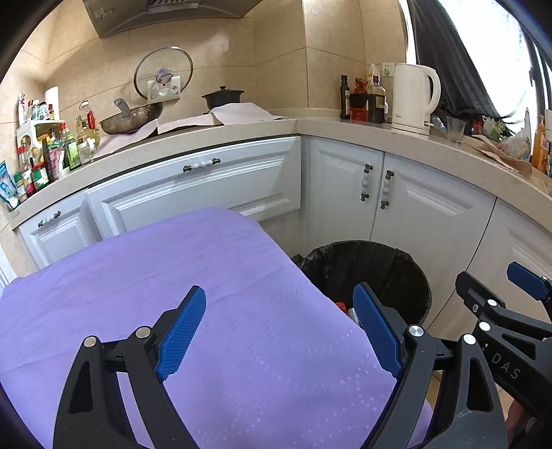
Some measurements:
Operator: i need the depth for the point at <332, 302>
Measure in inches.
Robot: It's about 9.6 inches away.
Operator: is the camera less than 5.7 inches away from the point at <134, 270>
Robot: no
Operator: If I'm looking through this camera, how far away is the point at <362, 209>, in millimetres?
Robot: 668 millimetres from the camera.
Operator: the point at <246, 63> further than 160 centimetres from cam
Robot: no
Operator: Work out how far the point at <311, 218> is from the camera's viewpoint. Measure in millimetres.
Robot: 936 millimetres or so.
